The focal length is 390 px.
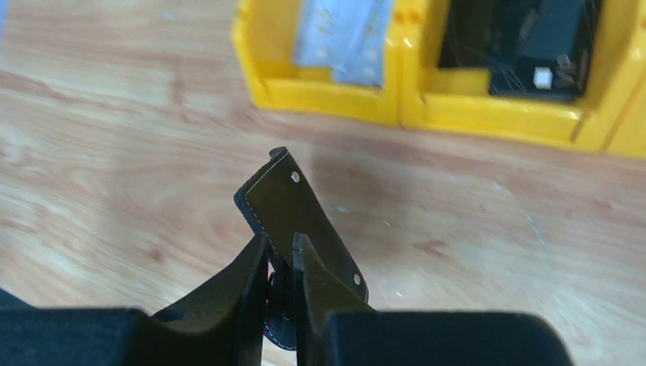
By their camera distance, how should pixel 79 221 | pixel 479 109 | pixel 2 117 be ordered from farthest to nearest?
pixel 2 117 > pixel 79 221 > pixel 479 109

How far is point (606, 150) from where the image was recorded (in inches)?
9.44

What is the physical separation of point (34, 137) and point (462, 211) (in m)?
0.49

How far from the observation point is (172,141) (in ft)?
1.27

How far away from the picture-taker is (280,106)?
1.032 ft

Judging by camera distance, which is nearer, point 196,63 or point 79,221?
point 196,63

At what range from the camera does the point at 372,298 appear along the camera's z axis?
309mm

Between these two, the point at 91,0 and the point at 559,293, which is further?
the point at 91,0

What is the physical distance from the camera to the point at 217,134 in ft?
1.21

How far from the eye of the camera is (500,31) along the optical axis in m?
0.28

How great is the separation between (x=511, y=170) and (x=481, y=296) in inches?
3.61

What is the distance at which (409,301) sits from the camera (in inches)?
11.81

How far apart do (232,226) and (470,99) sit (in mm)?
223

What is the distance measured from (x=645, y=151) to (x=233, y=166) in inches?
11.56

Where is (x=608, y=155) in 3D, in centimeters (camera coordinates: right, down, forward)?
(18.5, -1.8, 26.7)

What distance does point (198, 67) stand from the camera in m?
0.38

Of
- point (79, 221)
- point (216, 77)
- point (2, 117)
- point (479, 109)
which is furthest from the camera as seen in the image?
point (2, 117)

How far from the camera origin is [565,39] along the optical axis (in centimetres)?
27.0

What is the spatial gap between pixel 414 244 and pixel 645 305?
143mm

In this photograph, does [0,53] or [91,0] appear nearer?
[91,0]

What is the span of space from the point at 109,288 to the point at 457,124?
373mm

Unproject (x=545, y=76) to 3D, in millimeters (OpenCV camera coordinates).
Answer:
(148, -71, 272)

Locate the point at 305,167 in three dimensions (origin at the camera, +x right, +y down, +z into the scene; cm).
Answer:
(-1.6, -1.3, 33.7)
